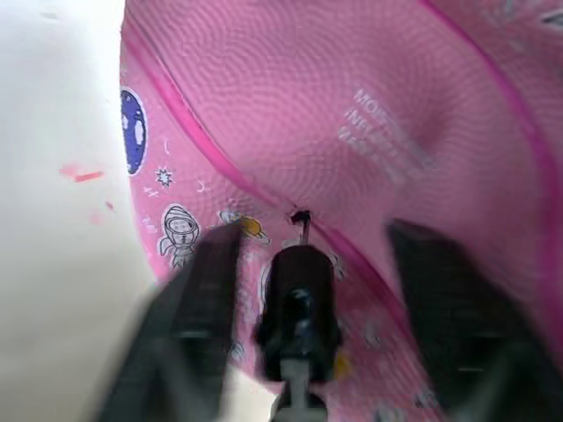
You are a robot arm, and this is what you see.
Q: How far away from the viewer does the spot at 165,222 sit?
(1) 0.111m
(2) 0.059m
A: 1
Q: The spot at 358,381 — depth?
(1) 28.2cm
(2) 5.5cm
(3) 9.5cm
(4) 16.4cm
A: 3
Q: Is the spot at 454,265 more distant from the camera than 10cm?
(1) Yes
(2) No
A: 2
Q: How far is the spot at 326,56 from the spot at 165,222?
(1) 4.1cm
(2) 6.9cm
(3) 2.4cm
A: 2
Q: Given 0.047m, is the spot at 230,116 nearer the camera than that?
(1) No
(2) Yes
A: 1
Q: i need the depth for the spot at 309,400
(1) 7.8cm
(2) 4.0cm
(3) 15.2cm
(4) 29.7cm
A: 1
